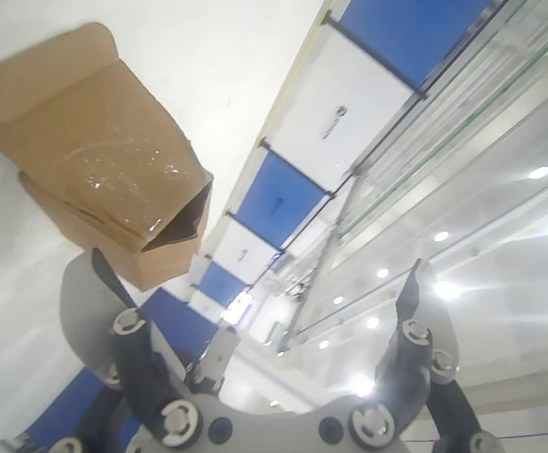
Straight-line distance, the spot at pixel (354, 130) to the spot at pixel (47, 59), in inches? 118.4in
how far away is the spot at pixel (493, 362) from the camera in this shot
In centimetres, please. 376.7cm
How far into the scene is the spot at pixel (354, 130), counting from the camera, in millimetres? 2812mm
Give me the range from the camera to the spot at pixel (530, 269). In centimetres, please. 345.4cm
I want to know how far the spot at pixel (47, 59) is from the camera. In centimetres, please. 11.9cm
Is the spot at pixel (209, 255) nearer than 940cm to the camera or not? yes
